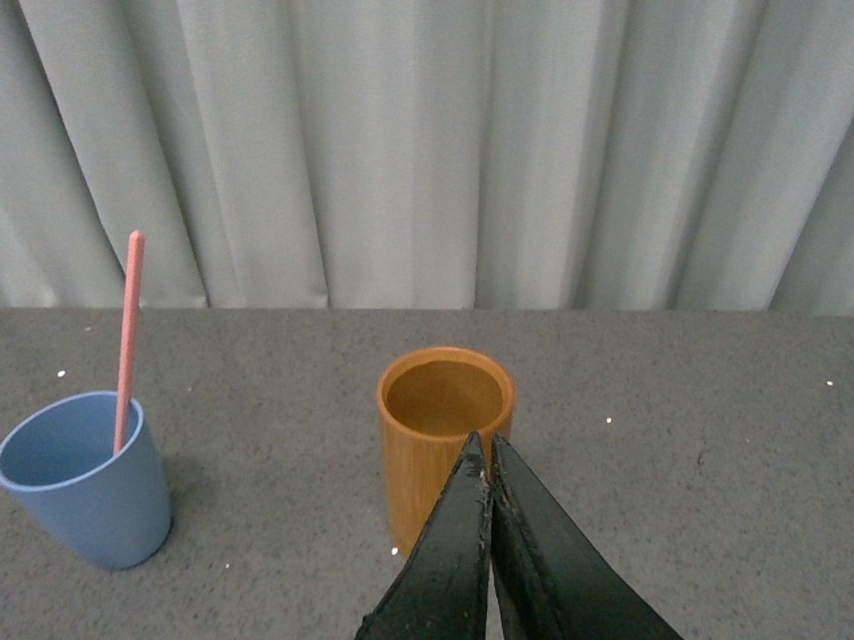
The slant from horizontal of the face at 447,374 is 77°.
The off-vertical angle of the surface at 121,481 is 4°.
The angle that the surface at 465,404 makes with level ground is 75°.
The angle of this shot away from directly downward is 56°.
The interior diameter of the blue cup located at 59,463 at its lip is 7.3 centimetres.
